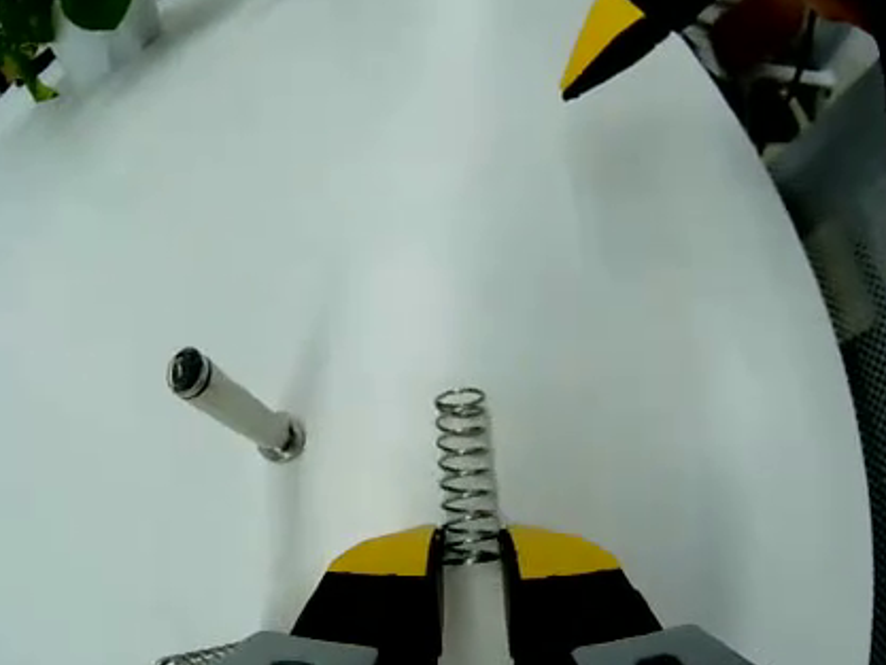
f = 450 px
How wide must the gripper open to fit around the spring located at 468,481 in centimeters?
1.6 centimeters
Can you tell how far the spring located at 468,481 is from the camera in centimeters?
13.3 centimeters
